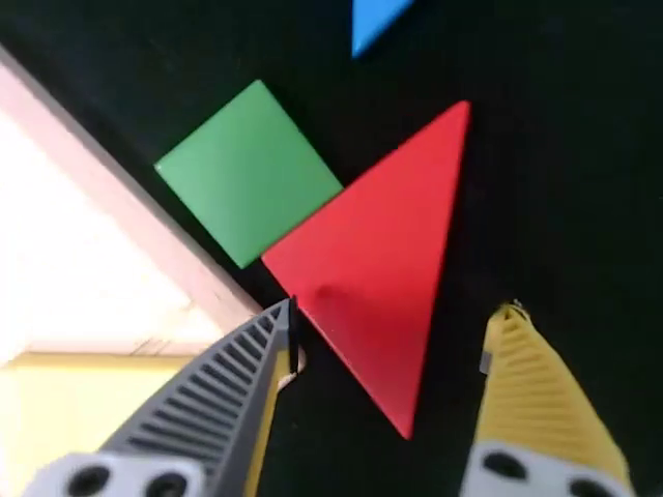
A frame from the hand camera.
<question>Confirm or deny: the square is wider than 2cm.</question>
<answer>Yes</answer>
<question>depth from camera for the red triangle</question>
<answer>Roughly 12.8cm from the viewpoint.</answer>
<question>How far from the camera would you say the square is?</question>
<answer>I'd say 12.1cm.</answer>
